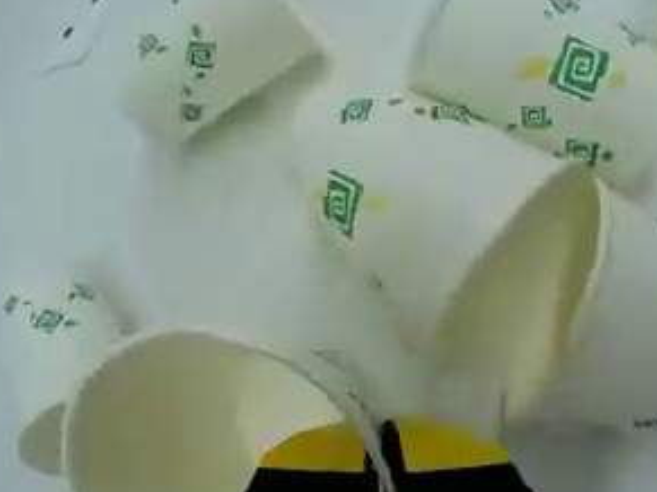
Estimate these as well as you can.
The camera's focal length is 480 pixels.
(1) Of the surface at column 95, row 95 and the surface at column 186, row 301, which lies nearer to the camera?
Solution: The surface at column 186, row 301 is closer to the camera.
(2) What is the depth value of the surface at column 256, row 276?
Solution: Around 20 cm.
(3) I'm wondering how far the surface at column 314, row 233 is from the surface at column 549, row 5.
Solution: That's roughly 13 cm.
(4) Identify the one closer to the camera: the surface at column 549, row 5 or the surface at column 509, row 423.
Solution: The surface at column 549, row 5 is closer to the camera.
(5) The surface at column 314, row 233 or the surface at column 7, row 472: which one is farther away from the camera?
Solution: The surface at column 7, row 472.
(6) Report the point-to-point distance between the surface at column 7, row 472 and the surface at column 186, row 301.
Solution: About 19 cm apart.
